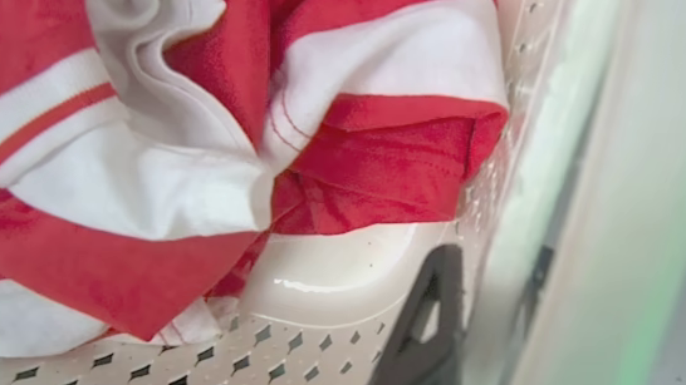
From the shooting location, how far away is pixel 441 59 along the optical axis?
210 mm

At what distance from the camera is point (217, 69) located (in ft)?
0.696

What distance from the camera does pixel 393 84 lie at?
0.708 feet

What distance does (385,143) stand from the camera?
0.237 m

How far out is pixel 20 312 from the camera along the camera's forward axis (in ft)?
0.712

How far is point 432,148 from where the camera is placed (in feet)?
0.757

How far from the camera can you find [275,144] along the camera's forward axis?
0.218 m

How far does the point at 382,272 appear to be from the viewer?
0.865 ft

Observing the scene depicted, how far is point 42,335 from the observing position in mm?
220
